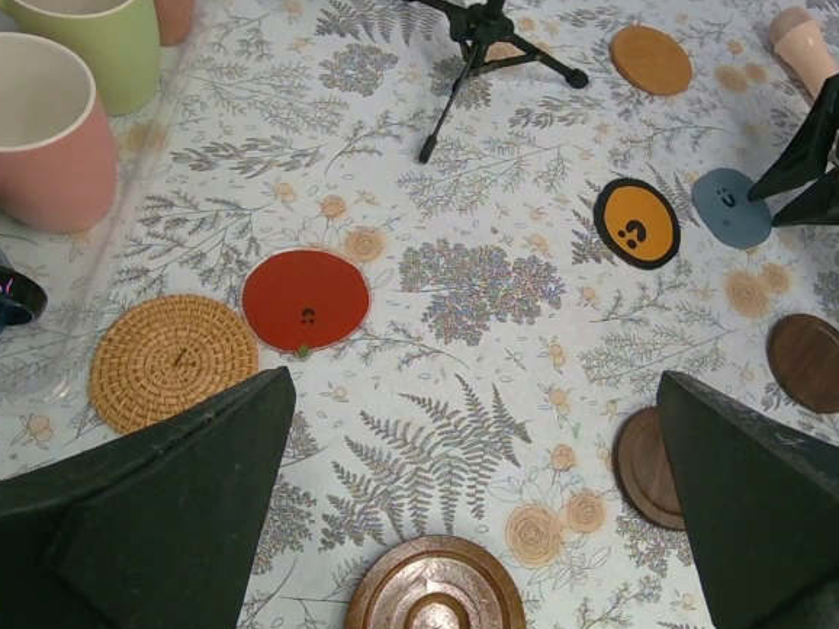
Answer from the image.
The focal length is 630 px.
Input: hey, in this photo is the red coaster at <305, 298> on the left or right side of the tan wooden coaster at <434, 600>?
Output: left
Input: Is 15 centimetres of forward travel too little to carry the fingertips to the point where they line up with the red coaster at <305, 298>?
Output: yes
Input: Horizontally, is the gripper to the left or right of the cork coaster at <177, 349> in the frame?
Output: right
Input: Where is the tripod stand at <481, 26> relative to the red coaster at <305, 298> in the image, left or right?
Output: right
